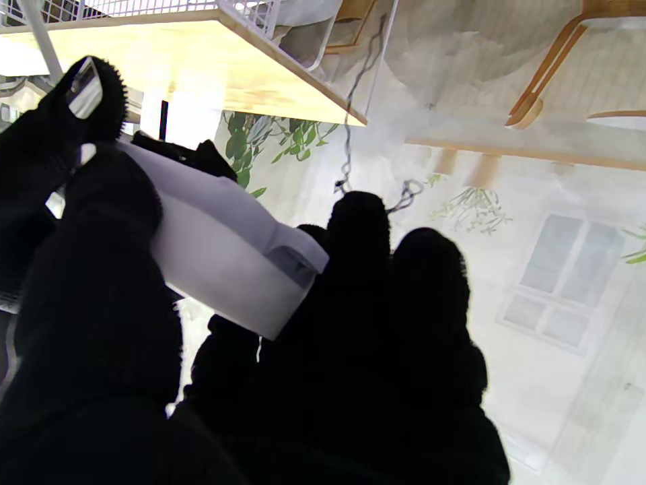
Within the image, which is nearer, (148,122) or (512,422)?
(512,422)

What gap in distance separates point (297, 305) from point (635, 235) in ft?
1.630

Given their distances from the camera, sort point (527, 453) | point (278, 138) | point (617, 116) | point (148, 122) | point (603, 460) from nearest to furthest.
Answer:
1. point (603, 460)
2. point (527, 453)
3. point (617, 116)
4. point (278, 138)
5. point (148, 122)

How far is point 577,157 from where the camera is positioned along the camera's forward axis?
0.502m

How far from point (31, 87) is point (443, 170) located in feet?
8.397

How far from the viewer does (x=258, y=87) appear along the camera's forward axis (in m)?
0.379

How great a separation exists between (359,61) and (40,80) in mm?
2171

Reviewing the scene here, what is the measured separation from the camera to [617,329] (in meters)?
0.440

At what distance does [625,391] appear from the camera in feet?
1.384

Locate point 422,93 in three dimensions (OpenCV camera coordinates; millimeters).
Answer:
(159, -241, 637)

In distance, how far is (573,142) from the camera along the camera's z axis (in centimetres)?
50.9

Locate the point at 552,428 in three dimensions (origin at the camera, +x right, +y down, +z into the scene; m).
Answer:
(0.258, 0.212, 0.446)

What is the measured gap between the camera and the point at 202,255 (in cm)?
9.0

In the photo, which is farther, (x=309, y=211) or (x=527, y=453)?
(x=309, y=211)

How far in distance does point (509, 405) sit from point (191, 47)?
52.0 centimetres

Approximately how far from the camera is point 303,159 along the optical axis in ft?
2.548

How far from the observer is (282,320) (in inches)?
3.94

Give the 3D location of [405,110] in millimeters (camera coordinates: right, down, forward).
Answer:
(134, -219, 649)

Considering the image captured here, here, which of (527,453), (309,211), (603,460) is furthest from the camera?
(309,211)

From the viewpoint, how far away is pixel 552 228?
1.637ft

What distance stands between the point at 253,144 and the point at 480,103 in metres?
0.506

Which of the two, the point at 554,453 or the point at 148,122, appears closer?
the point at 554,453

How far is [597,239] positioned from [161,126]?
96.2 cm
